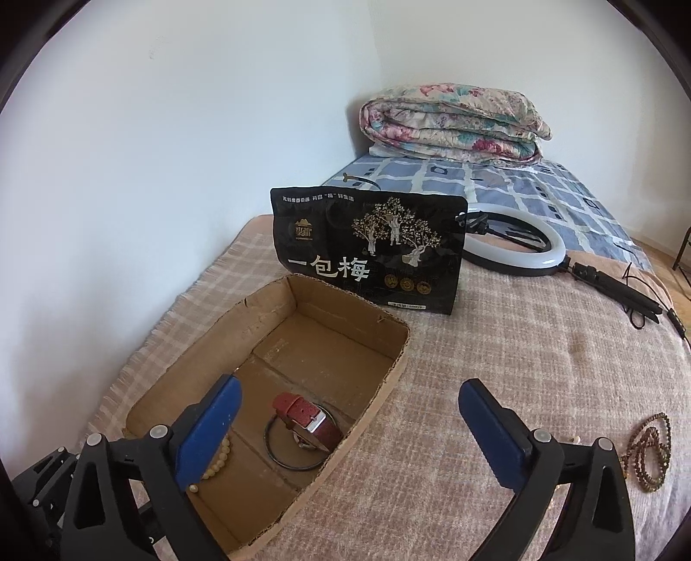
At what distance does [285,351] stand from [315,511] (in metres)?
0.175

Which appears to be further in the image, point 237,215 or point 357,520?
point 237,215

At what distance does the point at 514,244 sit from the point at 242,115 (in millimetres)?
605

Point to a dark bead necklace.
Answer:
[652, 453]

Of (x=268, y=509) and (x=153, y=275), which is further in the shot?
(x=153, y=275)

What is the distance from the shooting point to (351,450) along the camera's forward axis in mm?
210

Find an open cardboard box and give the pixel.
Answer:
(389, 367)

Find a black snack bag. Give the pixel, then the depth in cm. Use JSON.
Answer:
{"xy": [367, 250], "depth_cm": 30.6}

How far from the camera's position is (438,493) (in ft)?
0.552

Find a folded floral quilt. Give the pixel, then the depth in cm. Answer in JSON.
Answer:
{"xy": [454, 125], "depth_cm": 77.7}

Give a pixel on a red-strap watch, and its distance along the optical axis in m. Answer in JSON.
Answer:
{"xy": [307, 419], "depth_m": 0.179}

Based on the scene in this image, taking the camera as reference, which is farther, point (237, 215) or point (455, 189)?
point (455, 189)

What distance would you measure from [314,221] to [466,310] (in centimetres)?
21.8

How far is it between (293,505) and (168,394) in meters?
0.174

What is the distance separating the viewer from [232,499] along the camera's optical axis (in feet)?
0.564

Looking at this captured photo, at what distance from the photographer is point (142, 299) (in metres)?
0.338

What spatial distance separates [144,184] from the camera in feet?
0.971

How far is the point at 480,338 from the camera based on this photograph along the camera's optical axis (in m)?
0.277

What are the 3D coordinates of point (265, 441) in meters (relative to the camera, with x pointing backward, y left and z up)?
(-0.216, 0.077, -0.133)

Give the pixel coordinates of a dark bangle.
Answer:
[277,453]

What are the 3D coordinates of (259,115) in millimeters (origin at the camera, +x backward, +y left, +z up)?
(-480, 204, 426)

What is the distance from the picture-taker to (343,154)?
0.899 m

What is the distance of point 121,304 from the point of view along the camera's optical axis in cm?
30.0
